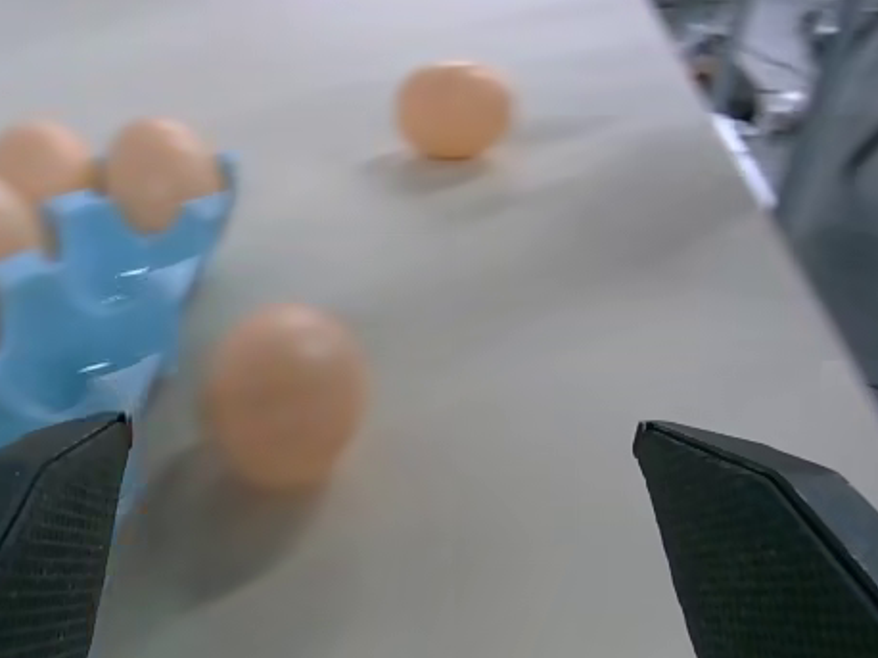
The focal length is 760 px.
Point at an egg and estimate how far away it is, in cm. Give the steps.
Location: (286, 373)
Edge pixels: (209, 371), (359, 421)
Size in pixels = sqrt((359 - 209)**2 + (421 - 371)**2) = 158 px
Actual size ~ 3.8 cm
Depth = focal length * actual size / size in pixels = 760 * 3.8 / 158 = 18.3 cm
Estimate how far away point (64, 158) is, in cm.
27.8
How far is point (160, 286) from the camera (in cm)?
21.6
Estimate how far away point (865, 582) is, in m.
0.062
